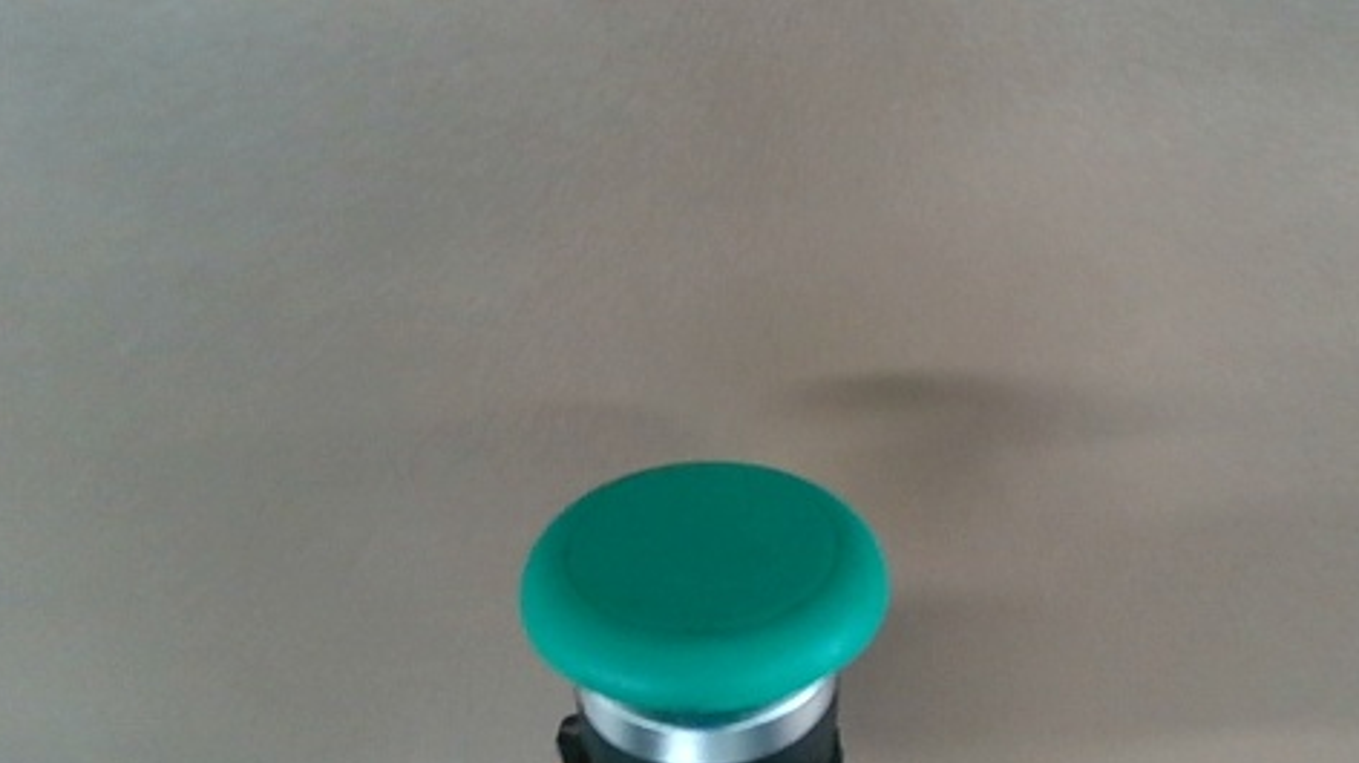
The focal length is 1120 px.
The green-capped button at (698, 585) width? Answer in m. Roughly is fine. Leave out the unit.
0.04

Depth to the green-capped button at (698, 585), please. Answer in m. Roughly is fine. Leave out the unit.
0.12

